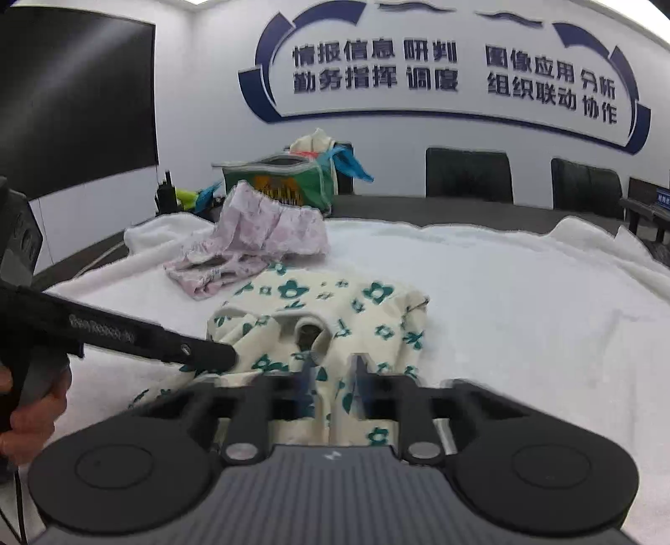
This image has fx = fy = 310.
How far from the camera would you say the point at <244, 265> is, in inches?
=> 12.3in
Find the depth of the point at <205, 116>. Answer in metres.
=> 2.037m
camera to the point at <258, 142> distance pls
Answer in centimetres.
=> 206.0cm
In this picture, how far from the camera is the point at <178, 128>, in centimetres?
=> 211.4cm
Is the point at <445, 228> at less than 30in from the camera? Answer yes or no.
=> Yes
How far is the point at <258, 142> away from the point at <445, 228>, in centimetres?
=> 208.7cm
